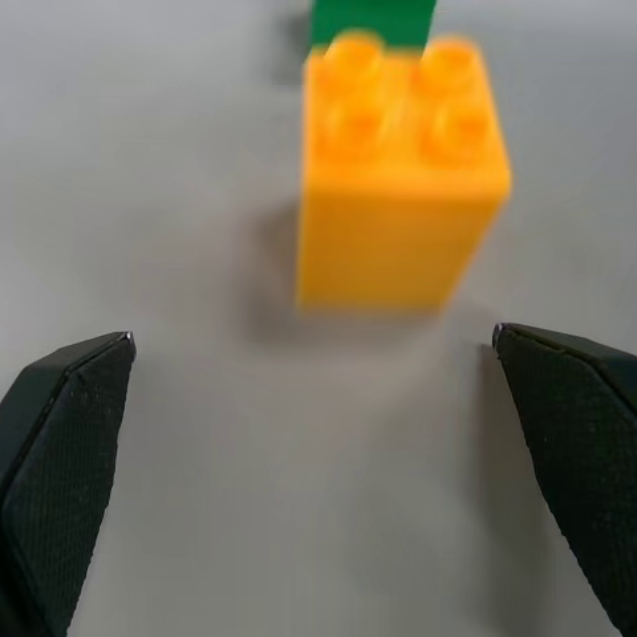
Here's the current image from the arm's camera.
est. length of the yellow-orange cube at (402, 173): 5cm
